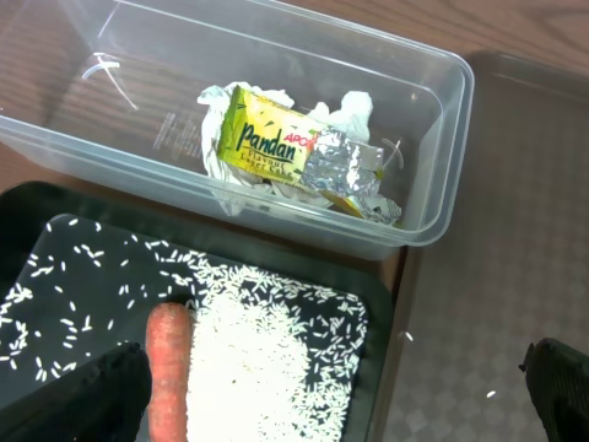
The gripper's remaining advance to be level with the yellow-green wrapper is twenty-one centimetres.
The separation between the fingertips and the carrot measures nineteen centimetres.
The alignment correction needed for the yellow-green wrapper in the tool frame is five centimetres left and zero centimetres up.
